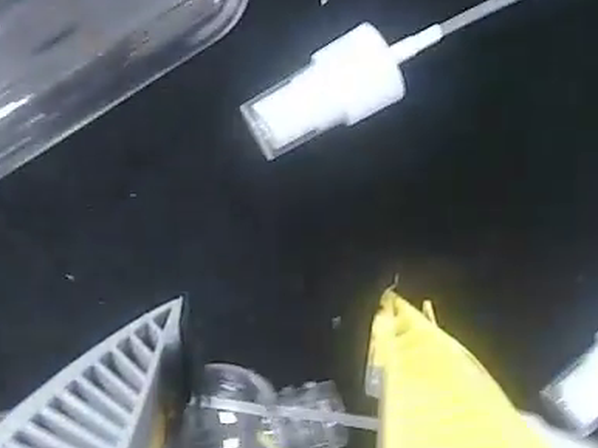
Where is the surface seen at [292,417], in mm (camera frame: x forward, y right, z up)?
(187, -2, -51)

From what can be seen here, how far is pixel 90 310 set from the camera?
201mm

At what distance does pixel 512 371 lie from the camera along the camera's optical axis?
220 mm

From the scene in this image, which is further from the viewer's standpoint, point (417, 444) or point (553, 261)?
point (553, 261)

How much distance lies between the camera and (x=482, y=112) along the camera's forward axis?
21.9 centimetres

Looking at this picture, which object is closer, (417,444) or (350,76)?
(417,444)

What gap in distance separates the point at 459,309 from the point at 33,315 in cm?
12.6

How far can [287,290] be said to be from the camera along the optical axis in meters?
0.210

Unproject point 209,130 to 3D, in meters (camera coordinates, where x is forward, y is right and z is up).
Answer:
(0.206, -0.026, 0.027)

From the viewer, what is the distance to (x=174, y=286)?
20.5 cm

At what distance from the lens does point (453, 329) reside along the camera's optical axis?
21.7 cm

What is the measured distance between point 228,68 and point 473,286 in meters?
0.099

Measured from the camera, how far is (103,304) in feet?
0.661

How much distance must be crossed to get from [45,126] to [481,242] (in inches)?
5.15

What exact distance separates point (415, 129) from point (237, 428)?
10.2 cm

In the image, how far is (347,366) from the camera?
212mm

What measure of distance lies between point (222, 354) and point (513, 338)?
0.089m

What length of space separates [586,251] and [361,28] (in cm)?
9.8

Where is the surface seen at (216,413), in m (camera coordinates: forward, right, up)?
(0.181, -0.021, -0.049)

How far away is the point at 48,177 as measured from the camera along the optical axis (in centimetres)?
19.9
